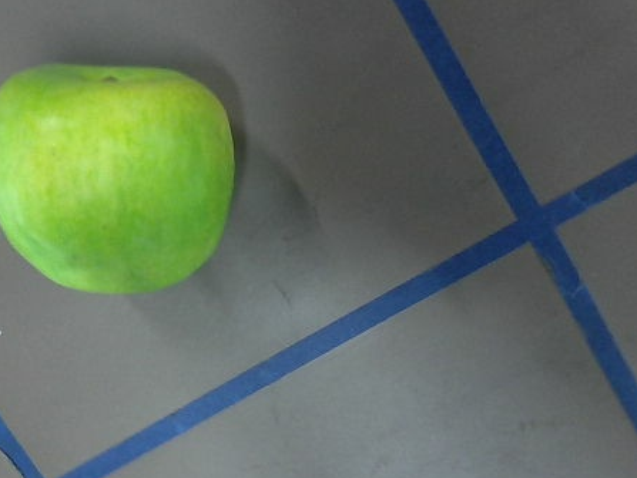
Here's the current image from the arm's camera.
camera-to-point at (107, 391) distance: 27.0 centimeters
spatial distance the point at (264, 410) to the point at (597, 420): 13.6 centimeters
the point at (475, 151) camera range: 25.8 centimeters
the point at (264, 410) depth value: 27.2 centimeters
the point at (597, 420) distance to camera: 27.4 centimeters
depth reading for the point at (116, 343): 26.7 centimeters
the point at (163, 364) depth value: 26.9 centimeters
